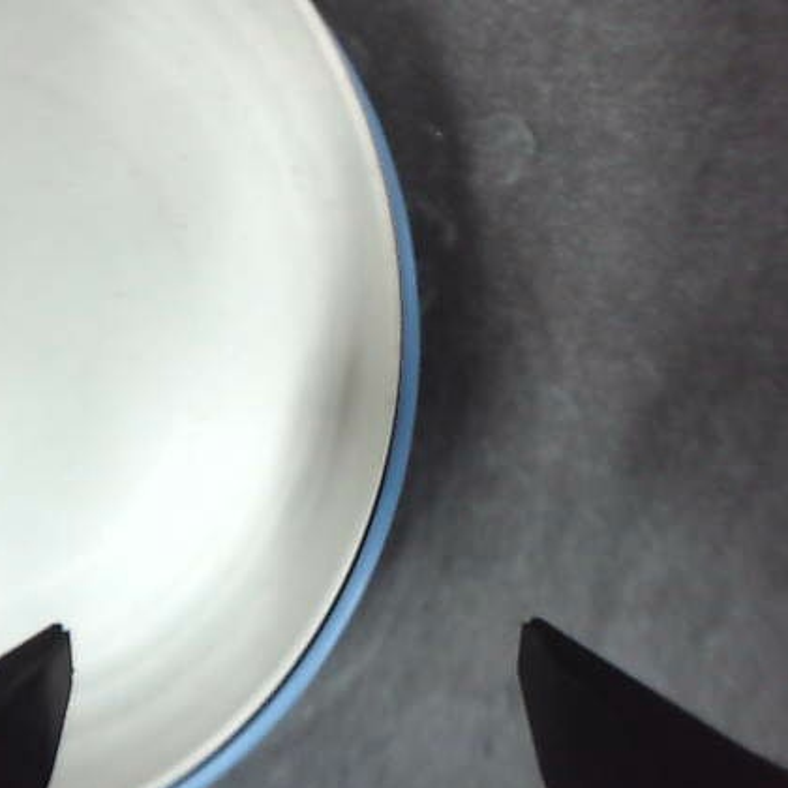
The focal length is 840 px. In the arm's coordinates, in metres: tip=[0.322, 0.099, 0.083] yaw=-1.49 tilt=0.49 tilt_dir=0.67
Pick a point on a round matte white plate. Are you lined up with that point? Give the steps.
Round matte white plate: pixel (45, 342)
Spot straight below the gripper: (342, 619)
Offset right in the image ≈ -0.068 m
Offset up in the image ≈ 0.054 m
Image right, in the arm's axes = (cos(yaw), sin(yaw)) = (cos(-1.49), sin(-1.49)) = (0.081, -0.997)
Image up, in the arm's axes = (-sin(yaw), cos(yaw)) = (0.997, 0.081)
Move = offset right * image right + offset up * image up = -0.068 * (0.081, -0.997) + 0.054 * (0.997, 0.081) = (0.048, 0.072) m
New position = tip + move = (0.322, 0.099) + (0.048, 0.072) = (0.370, 0.171) m
Length of the move = sqrt(0.048^2 + 0.072^2) = 0.087 m
Lined up (within 0.02 m)? 0.087 >= 0.02, so no
